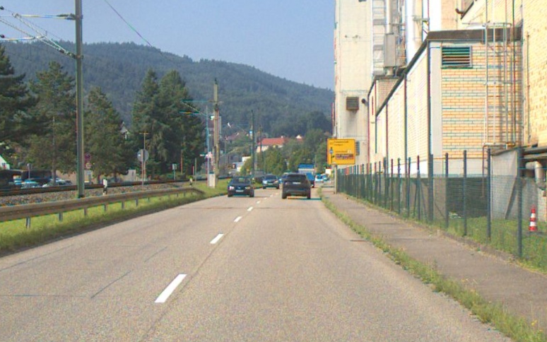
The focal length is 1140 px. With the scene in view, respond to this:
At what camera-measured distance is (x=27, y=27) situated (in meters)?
50.4

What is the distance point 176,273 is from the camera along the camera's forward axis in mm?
18262

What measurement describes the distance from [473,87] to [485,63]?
2.33 ft

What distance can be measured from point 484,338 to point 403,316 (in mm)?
1920

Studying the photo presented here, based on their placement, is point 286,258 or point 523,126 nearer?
point 286,258

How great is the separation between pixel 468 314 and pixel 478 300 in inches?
8.0

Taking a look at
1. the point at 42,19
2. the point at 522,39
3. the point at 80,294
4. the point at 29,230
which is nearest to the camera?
the point at 80,294

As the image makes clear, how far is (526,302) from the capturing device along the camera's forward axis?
13.7m

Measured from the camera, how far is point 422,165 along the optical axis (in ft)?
118

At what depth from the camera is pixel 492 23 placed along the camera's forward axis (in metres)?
38.0

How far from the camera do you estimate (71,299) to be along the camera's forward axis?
1438 cm

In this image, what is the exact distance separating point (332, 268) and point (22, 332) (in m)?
8.96

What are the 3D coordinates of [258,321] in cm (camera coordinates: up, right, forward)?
(-156, -16, 1234)

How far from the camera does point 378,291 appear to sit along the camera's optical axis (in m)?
15.8

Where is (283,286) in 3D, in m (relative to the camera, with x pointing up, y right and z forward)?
(-1.58, 0.15, 16.41)

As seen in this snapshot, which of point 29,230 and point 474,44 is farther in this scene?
point 474,44

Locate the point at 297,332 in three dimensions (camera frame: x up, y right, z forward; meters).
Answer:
(-1.55, 0.25, 11.47)

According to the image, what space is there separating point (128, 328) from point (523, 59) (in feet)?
74.3

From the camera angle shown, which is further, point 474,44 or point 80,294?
point 474,44

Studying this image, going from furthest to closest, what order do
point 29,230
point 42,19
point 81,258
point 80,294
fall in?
point 42,19 > point 29,230 > point 81,258 > point 80,294

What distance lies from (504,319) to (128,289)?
5.72 metres

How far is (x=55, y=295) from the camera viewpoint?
48.5ft

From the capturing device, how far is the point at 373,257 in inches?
886
